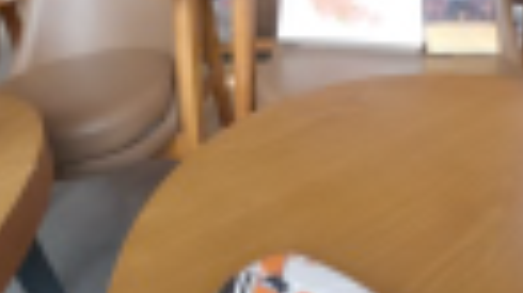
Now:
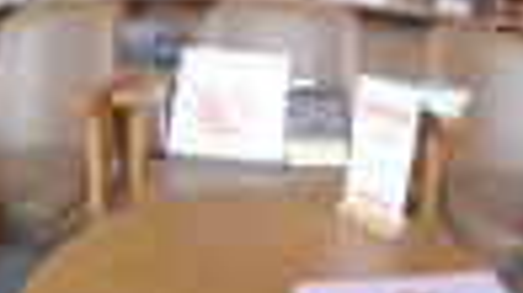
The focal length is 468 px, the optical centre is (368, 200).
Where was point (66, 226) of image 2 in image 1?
[151, 143]
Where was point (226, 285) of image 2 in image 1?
[484, 213]
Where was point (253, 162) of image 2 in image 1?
[387, 49]
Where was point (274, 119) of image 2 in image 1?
out of view
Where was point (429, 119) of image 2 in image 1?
out of view
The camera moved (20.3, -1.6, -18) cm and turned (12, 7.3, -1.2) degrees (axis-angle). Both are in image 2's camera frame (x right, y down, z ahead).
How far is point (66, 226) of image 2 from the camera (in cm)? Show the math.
In image 1: (151, 143)
Lens distortion: too large to triangulate
Depth by eye ≈ 86.9 cm
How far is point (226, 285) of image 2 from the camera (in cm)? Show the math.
In image 1: (484, 213)
Lens distortion: too large to triangulate
Depth by eye ≈ 51.2 cm
